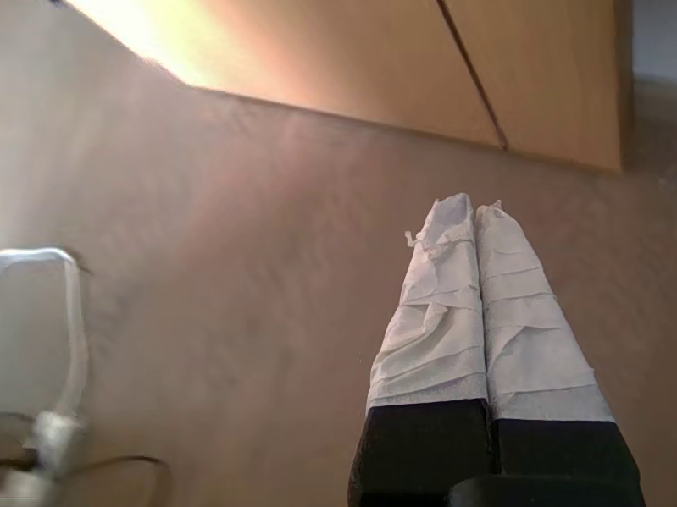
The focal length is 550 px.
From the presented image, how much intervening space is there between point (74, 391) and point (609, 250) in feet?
2.96

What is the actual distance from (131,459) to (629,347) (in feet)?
2.50

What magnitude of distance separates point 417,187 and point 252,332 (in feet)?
1.12

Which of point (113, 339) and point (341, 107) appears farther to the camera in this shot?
point (113, 339)

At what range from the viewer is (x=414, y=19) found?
536 mm

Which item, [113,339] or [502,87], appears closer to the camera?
[502,87]

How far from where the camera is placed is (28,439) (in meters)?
0.99

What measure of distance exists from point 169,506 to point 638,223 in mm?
784

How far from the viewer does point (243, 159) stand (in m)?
0.99

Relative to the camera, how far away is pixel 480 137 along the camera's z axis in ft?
2.46

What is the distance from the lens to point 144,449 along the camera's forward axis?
91.9 cm

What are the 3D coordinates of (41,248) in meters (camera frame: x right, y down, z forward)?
(-0.575, -0.012, 1.176)

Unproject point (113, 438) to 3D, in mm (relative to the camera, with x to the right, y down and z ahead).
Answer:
(-357, 297, 954)

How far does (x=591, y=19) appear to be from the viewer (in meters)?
0.42

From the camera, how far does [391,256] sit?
804mm

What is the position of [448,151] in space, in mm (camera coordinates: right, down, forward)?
(167, -153, 806)

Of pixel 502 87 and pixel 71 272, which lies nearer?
pixel 502 87

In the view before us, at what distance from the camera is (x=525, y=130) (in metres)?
0.67

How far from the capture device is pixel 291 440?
0.80 meters

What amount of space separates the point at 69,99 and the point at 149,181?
1.159 ft

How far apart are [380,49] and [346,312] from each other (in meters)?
0.38

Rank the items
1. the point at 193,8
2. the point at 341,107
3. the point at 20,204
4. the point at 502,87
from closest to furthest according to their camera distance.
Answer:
the point at 502,87 < the point at 193,8 < the point at 341,107 < the point at 20,204

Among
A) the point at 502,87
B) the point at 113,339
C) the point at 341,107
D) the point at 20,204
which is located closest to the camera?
the point at 502,87
